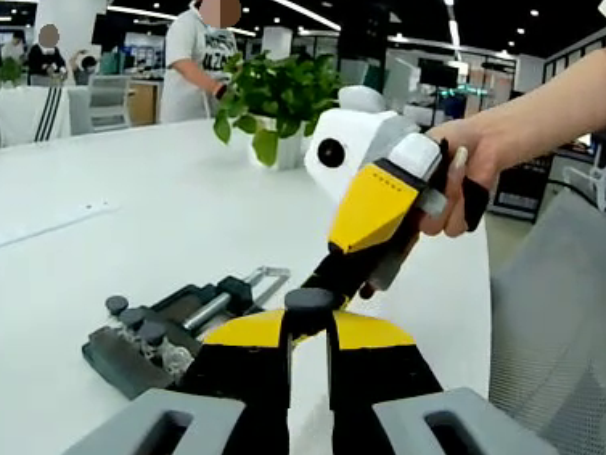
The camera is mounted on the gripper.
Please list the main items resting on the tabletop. Potted plant, dark device with knobs
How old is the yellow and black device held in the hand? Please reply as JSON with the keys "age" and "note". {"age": null, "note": "The age of the device cannot be determined from the photo."}
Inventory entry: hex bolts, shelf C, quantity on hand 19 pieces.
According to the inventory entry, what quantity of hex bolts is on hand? 19 pieces
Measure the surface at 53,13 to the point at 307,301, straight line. 498.9 cm
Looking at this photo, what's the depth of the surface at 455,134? 23.5 cm
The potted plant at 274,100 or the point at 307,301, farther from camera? the potted plant
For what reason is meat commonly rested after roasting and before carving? Resting allows the juices to settle so that less liquid is lost when the meat is carved.
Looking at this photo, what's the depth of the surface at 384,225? 14.7 cm
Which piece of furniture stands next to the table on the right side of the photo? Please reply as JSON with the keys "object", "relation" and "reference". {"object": "grey mesh chair", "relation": "next to", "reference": "table"}
